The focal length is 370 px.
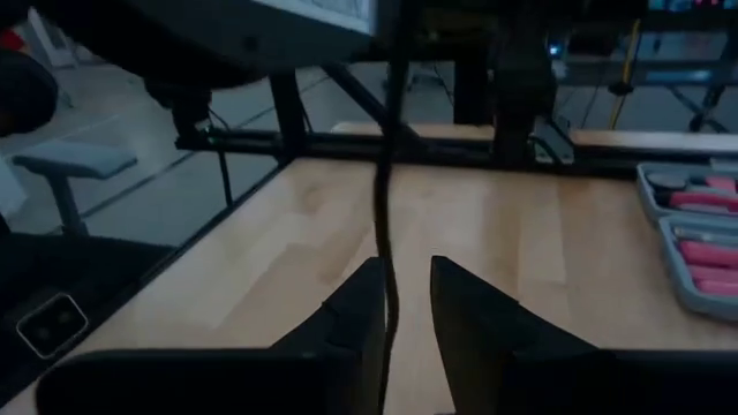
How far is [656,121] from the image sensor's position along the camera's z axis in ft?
8.34

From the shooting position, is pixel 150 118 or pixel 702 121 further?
pixel 150 118

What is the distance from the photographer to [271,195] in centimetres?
54.9

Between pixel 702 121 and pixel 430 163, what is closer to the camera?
pixel 430 163

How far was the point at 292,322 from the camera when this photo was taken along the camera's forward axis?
341mm

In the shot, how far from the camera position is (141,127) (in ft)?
11.06

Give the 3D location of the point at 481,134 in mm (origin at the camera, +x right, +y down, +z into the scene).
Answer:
(189, -131, 651)

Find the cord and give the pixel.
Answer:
(383, 221)

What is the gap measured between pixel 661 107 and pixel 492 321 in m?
3.53

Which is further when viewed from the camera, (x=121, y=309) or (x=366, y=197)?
(x=366, y=197)

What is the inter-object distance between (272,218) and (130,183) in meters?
2.41

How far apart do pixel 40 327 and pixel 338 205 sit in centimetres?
32.3

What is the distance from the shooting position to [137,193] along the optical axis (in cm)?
231.0

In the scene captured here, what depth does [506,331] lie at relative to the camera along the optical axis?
63mm

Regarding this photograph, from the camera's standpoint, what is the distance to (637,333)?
298 millimetres

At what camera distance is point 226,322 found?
34.8 cm

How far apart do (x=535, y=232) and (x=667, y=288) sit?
0.13 meters

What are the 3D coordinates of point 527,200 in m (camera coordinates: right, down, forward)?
(0.198, -0.013, 0.479)
